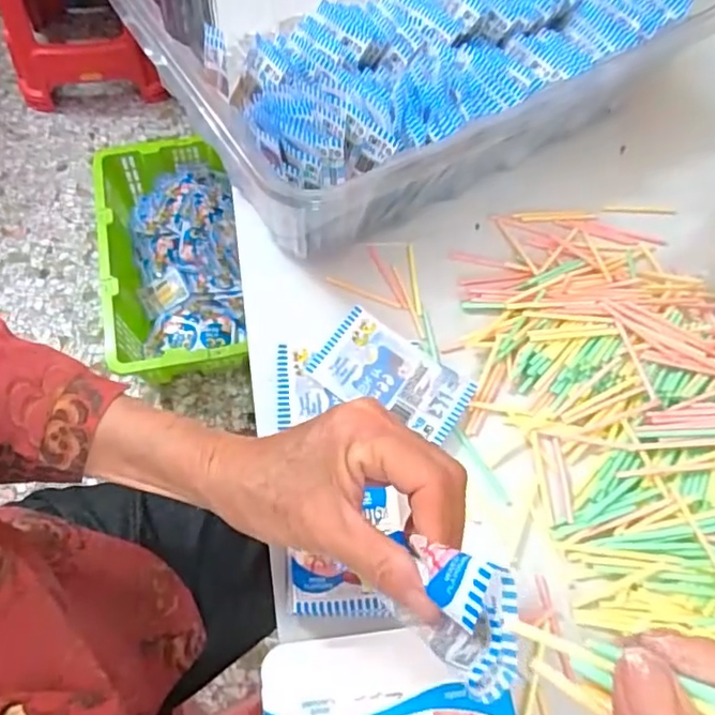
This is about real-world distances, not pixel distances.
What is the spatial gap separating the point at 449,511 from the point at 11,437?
0.225m

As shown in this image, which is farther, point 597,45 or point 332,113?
point 597,45

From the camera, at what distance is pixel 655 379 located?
18.14 inches

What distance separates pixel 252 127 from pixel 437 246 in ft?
0.612

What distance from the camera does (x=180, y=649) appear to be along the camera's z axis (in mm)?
487

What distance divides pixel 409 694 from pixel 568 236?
1.160 feet

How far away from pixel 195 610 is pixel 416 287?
311 millimetres

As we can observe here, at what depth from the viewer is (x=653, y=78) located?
1.875 ft

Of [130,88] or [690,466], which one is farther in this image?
[130,88]

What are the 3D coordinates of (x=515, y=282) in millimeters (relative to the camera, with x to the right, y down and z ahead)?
(121, -61, 496)

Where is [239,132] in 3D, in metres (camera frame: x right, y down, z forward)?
(-0.081, -0.155, 0.401)

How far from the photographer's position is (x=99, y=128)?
1.286 m

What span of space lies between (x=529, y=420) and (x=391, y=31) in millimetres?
326

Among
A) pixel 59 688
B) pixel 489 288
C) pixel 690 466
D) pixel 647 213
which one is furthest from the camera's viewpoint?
pixel 647 213

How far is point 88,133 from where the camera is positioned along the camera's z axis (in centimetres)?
126.9

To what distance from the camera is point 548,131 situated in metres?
0.556

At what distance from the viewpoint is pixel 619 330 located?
0.468 meters

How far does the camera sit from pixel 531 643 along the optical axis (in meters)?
0.396

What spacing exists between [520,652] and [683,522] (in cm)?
12.9

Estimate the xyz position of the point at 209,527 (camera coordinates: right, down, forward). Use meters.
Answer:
(-0.127, 0.141, 0.530)

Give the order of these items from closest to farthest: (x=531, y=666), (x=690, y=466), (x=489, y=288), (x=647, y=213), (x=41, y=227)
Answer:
(x=531, y=666) → (x=690, y=466) → (x=489, y=288) → (x=647, y=213) → (x=41, y=227)

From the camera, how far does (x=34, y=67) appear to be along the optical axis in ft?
3.944

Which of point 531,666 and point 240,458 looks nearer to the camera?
point 240,458
